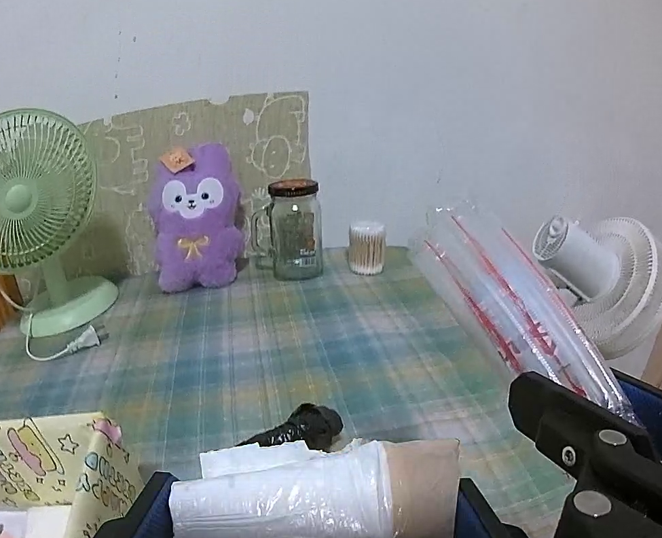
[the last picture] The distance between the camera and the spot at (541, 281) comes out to 125 millimetres.
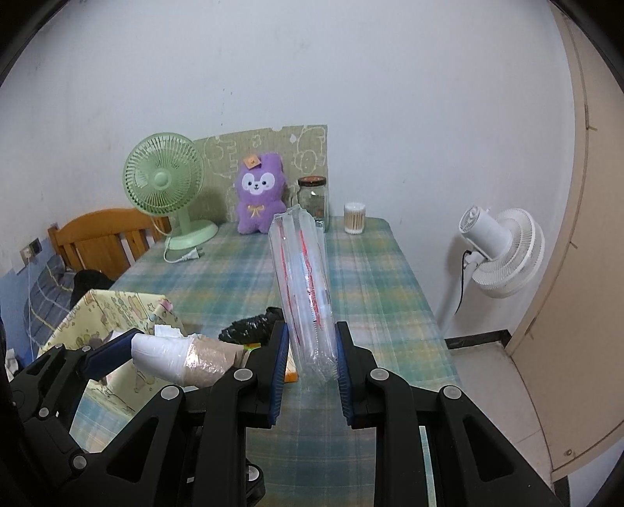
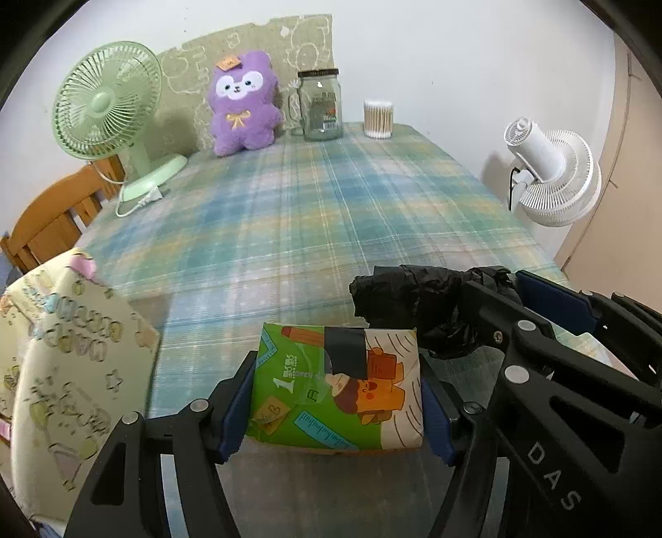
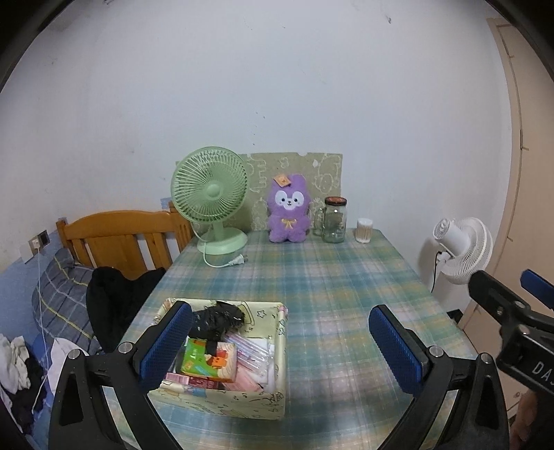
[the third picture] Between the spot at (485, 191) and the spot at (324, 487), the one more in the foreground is the spot at (324, 487).
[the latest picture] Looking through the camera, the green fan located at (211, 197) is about 516 millimetres away.
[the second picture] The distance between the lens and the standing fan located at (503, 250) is 509 millimetres.
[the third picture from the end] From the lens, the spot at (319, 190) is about 567 millimetres away.
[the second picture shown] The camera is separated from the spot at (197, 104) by 528 millimetres.
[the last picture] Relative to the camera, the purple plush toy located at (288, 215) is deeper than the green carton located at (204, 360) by 422 millimetres.
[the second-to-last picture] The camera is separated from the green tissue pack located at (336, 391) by 93 millimetres.
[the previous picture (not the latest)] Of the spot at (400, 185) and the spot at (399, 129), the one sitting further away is the spot at (399, 129).
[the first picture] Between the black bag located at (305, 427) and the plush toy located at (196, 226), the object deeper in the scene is the plush toy.
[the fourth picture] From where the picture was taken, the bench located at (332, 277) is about 519 millimetres away.
